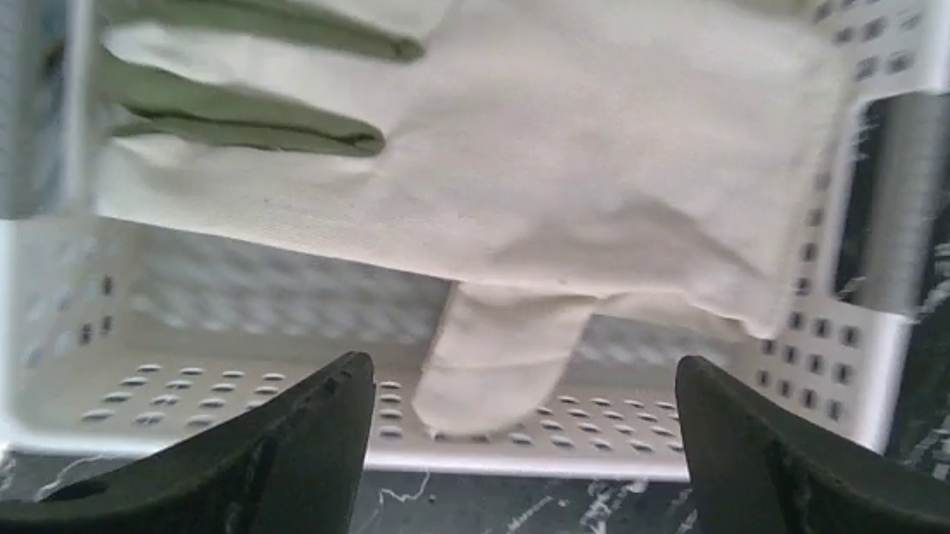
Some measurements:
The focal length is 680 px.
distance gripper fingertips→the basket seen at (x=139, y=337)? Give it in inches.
7.5in
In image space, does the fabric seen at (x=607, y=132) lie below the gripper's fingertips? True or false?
false
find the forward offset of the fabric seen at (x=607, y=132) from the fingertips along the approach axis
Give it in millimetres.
122mm
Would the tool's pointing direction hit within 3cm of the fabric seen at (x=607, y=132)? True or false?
false
